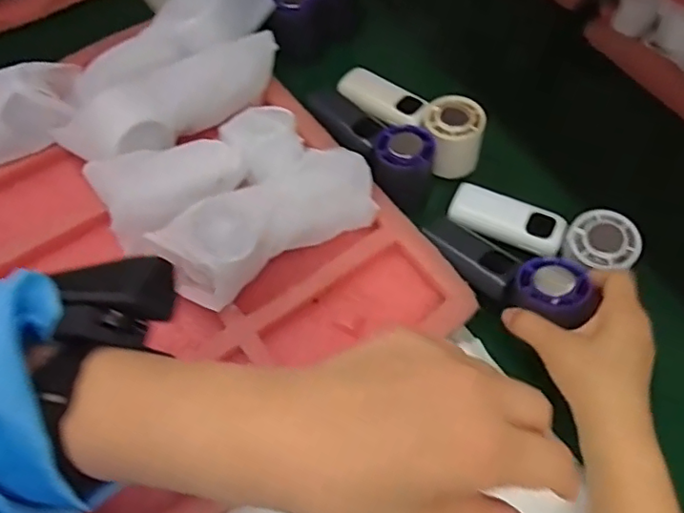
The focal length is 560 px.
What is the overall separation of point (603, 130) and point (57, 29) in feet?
2.219

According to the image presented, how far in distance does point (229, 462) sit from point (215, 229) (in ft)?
0.708

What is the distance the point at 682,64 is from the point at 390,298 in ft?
1.352

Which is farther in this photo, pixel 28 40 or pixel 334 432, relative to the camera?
pixel 28 40

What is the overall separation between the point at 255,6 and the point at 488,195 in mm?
280

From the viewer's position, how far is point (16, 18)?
0.601 meters

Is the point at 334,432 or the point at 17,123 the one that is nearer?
the point at 334,432

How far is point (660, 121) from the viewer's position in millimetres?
697

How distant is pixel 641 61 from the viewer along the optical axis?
0.615 metres

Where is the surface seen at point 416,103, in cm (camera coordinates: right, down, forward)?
(7.2, -14.8, 54.5)

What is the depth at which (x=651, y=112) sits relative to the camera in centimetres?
70.1

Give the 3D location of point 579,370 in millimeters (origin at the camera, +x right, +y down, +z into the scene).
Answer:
(151, 72, 359)

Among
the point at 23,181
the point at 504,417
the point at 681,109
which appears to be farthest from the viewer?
the point at 681,109

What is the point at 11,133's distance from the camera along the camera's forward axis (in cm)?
47.3

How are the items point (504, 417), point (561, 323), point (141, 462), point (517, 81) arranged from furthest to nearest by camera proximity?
1. point (517, 81)
2. point (561, 323)
3. point (141, 462)
4. point (504, 417)

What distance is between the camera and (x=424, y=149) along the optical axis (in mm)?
489

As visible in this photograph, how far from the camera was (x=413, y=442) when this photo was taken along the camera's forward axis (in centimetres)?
20.7

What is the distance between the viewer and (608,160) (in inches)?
29.08

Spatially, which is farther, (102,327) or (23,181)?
(23,181)

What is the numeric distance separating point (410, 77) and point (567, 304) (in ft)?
2.526

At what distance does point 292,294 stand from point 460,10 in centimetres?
77.9

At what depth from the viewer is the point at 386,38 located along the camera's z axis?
3.440ft

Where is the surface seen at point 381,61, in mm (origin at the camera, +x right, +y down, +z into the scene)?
(74, -368, 1065)
